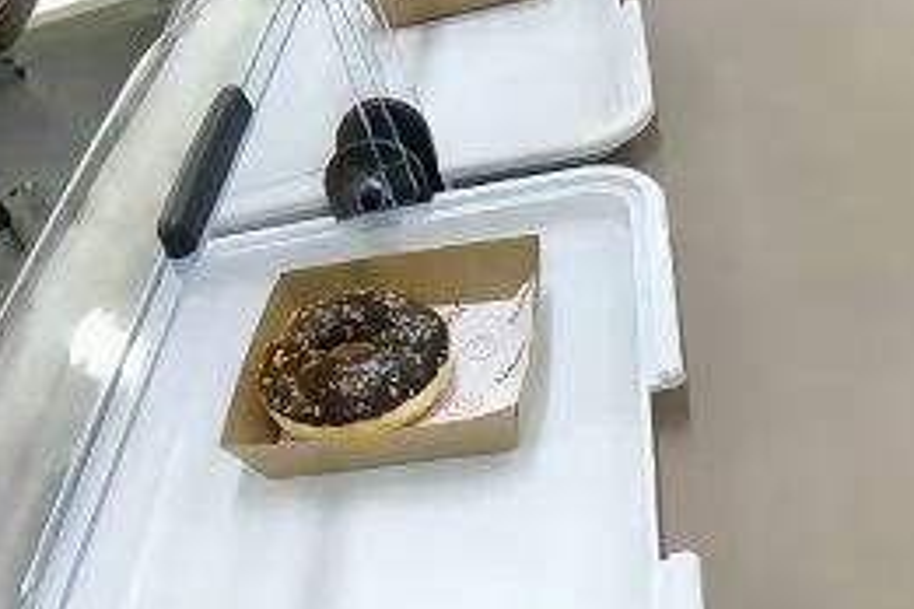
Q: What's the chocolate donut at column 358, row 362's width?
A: Around 0.094 m across.
